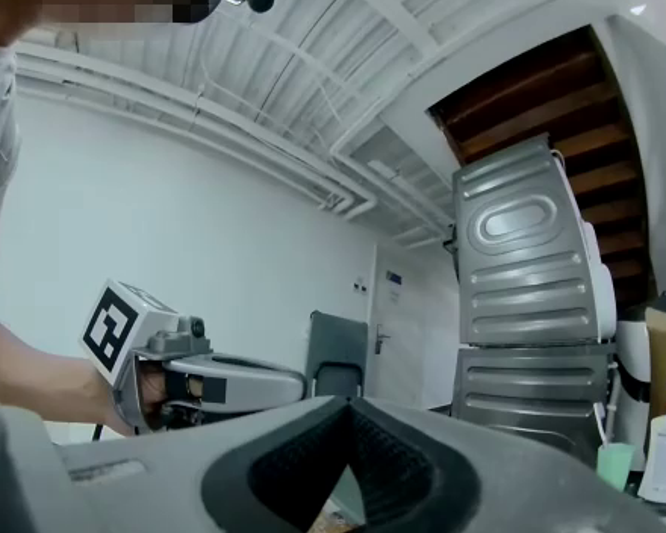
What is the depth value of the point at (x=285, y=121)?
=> approx. 1.89 m
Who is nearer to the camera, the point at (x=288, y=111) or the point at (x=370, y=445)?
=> the point at (x=370, y=445)
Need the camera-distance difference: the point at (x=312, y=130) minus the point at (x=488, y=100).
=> approx. 0.79 m
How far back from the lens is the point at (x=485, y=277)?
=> approx. 0.76 m
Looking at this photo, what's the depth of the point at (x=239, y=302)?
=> approx. 1.74 m
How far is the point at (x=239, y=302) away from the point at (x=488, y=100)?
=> approx. 2.35 m
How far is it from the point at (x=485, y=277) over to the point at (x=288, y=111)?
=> approx. 1.99 m
